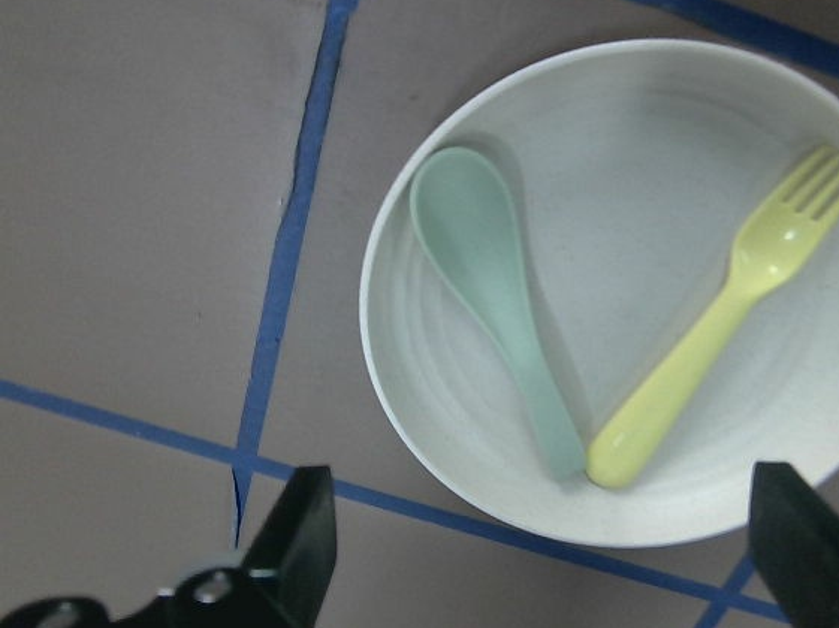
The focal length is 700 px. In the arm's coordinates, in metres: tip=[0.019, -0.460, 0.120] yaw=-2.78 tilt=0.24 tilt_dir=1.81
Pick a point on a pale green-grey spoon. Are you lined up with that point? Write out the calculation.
Pale green-grey spoon: pixel (497, 301)
Going straight down, the gripper lands at: (535, 272)
Offset right in the image ≈ -0.015 m
Offset up in the image ≈ -0.007 m
Image right, in the arm's axes = (cos(yaw), sin(yaw)) = (cos(-2.78), sin(-2.78)) = (-0.935, -0.354)
Image up, in the arm's axes = (-sin(yaw), cos(yaw)) = (0.354, -0.935)
Move = offset right × image right + offset up × image up = -0.015 × (-0.935, -0.354) + (-0.007) × (0.354, -0.935) = (0.012, 0.012) m
Target = tip + move = (0.019, -0.460) + (0.012, 0.012) = (0.031, -0.448) m
Length of the move = √(0.012² + 0.012²) = 0.017 m
Lined up (within 0.02 m)? 0.017 < 0.02, so yes
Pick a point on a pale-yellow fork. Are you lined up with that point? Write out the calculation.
Pale-yellow fork: pixel (727, 329)
Going straight down, the gripper lands at: (535, 272)
Offset right in the image ≈ 0.072 m
Offset up in the image ≈ -0.019 m
Image right, in the arm's axes = (cos(yaw), sin(yaw)) = (cos(-2.78), sin(-2.78)) = (-0.935, -0.354)
Image up, in the arm's axes = (-sin(yaw), cos(yaw)) = (0.354, -0.935)
Move = offset right × image right + offset up × image up = 0.072 × (-0.935, -0.354) + (-0.019) × (0.354, -0.935) = (-0.074, -0.008) m
Target = tip + move = (0.019, -0.460) + (-0.074, -0.008) = (-0.055, -0.468) m
Length of the move = √((-0.074)² + (-0.008)²) = 0.074 m
Lined up (within 0.02 m)? 0.074 ≥ 0.02, so no
